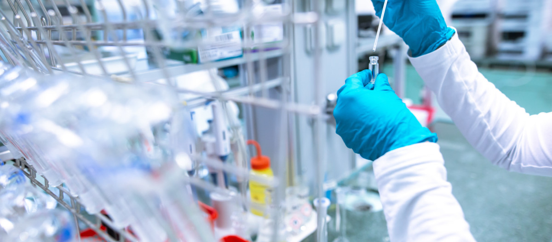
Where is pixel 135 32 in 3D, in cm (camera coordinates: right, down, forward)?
(-83, -52, 195)

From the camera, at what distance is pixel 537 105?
3.52 metres

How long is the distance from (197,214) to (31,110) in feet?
0.64

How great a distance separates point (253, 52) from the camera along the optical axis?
1.02 metres

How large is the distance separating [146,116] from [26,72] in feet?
0.84

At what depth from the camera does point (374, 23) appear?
174 centimetres

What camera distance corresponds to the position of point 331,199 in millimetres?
1169

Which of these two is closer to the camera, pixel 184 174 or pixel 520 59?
pixel 184 174

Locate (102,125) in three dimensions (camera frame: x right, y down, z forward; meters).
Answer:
(-0.15, 0.00, 0.28)

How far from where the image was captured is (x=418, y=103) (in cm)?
370

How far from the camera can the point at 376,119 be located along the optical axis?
540 millimetres

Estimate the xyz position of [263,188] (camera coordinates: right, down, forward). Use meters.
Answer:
(-0.04, 0.20, 0.99)

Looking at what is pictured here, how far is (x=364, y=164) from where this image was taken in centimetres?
158

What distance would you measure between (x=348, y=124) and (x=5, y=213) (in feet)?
1.66

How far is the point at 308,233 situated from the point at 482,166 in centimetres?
96

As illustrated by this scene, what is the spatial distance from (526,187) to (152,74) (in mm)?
1383

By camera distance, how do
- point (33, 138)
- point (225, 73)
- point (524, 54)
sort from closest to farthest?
point (33, 138) → point (225, 73) → point (524, 54)

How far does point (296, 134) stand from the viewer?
4.26 feet

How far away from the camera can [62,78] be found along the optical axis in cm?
36

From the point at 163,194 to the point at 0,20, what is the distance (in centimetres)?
42

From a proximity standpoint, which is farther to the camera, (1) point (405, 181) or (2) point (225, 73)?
(2) point (225, 73)

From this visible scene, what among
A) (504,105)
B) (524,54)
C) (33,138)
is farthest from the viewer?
(524,54)

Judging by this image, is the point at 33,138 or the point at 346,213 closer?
the point at 33,138
